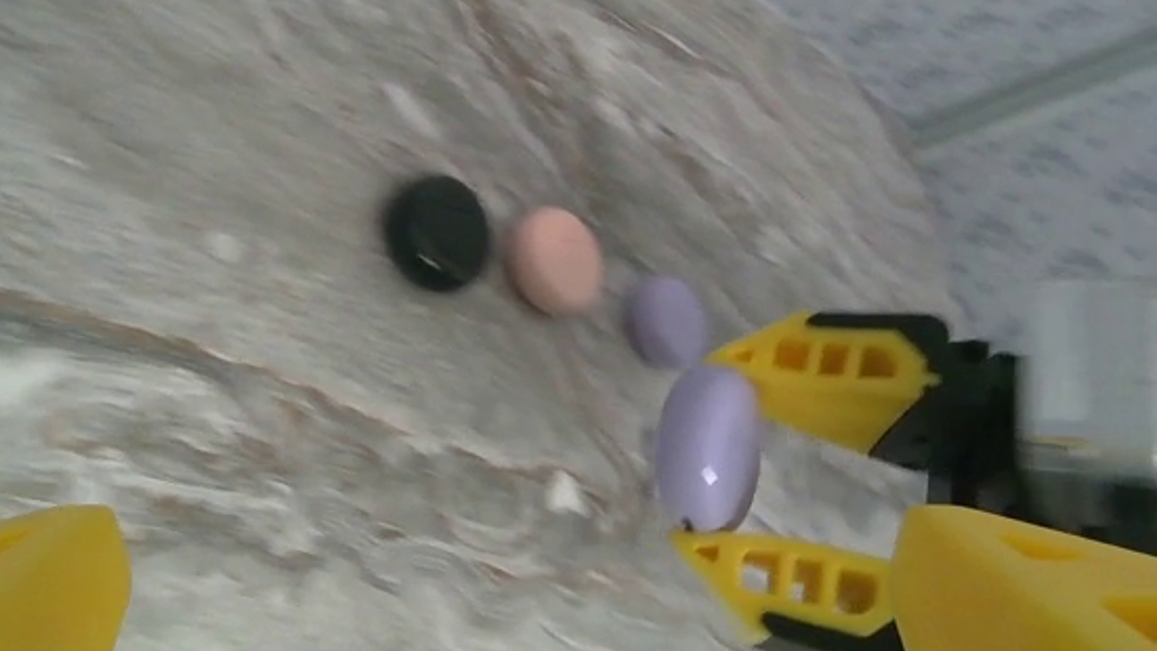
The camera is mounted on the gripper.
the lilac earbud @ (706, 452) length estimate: 4.8 cm
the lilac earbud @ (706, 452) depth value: 21.8 cm
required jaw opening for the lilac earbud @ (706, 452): 2.9 cm
